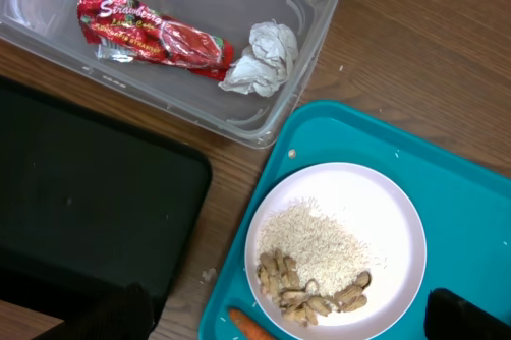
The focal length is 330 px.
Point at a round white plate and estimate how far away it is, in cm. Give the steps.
Location: (357, 196)
Opposite edges: (245, 254), (426, 254)
Span in the image = 426 - 245 = 181 px
Actual span ~ 18.6 cm
Distance from the camera = focal length * actual span / span in the image = 330 * 18.6 / 181 = 33.9 cm
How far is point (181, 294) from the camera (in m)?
0.34
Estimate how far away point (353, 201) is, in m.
0.35
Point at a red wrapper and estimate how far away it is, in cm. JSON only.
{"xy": [136, 35], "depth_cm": 30.5}
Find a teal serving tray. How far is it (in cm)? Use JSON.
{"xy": [477, 209], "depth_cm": 36.8}
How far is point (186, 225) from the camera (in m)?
0.34
